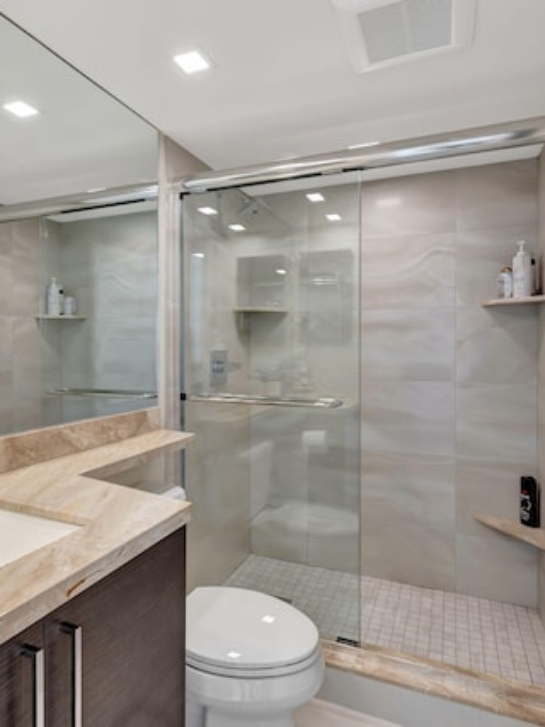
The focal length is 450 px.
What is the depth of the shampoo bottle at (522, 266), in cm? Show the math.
Edges: (522, 240), (522, 298)
True span ≈ 27.0 cm
Span in pixels = 298 - 240 = 58 px
Distance = focal length · true span / span in pixels = 450 · 27.0 / 58 = 209.5 cm
